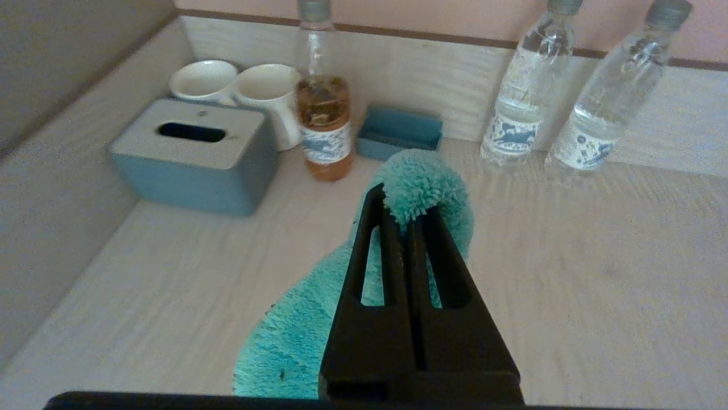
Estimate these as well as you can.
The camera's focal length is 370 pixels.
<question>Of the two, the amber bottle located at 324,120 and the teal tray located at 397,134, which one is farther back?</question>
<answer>The teal tray.</answer>
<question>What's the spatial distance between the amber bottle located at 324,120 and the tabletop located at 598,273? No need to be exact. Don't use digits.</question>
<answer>Three hundred fifty-seven millimetres.</answer>
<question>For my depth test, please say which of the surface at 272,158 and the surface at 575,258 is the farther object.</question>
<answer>The surface at 272,158.</answer>
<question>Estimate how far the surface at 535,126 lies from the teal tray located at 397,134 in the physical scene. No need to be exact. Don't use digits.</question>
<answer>One hundred seventy-nine millimetres.</answer>
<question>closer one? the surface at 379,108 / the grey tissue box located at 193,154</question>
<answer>The grey tissue box located at 193,154.</answer>
